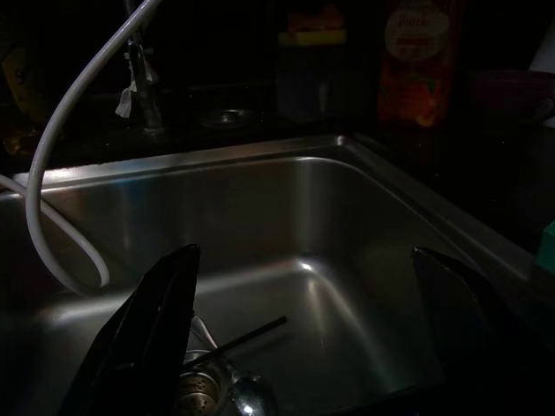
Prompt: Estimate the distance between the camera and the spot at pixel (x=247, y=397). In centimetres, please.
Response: 38.6

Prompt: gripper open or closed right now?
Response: Open, jaws wide apart

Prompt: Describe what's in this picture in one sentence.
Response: A dimly lit stainless steel sink with some utensils near the drain, a white hose hanging over the left side, an orange bottle behind it, and dark gripper jaws in the foreground.

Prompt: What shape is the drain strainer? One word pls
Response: Round

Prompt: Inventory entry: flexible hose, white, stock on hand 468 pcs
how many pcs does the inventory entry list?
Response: 468 pcs

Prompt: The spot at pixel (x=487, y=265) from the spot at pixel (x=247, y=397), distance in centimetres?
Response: 27.7

